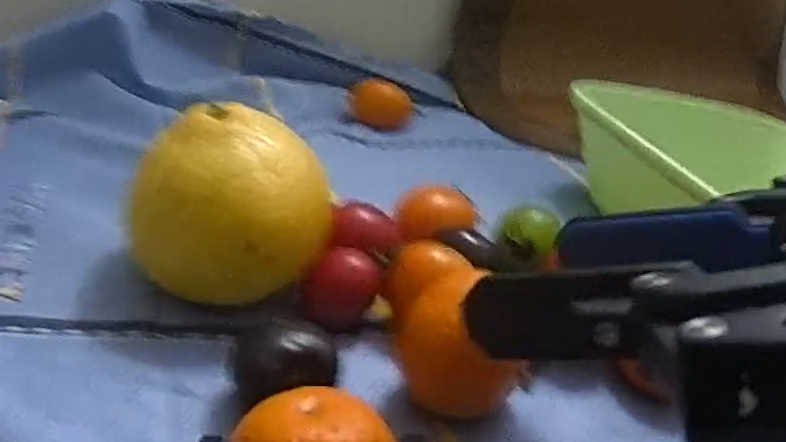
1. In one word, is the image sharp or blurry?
Blurry
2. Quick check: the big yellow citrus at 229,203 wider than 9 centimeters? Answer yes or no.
no
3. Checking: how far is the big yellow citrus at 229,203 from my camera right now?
19.9 centimeters
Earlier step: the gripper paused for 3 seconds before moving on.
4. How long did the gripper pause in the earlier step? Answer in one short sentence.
The gripper paused for 3 seconds.
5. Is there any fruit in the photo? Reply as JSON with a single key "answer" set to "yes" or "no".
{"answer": "yes"}
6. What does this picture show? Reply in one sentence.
A black robotic gripper reaches in among colourful fruit spread on a blue cloth, with a green container off to the side.
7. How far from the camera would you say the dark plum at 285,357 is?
17.9 centimeters
